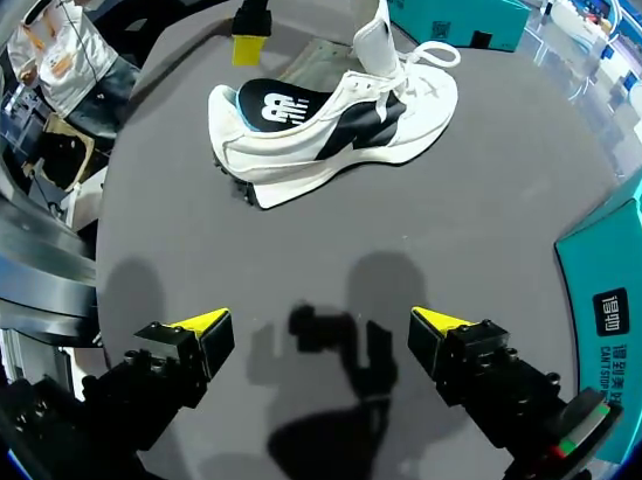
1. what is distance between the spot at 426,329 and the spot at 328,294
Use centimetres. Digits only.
14.2
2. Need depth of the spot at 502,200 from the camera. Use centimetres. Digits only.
23.3
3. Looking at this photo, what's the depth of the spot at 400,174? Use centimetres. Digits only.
25.3
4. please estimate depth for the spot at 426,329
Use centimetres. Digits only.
8.9
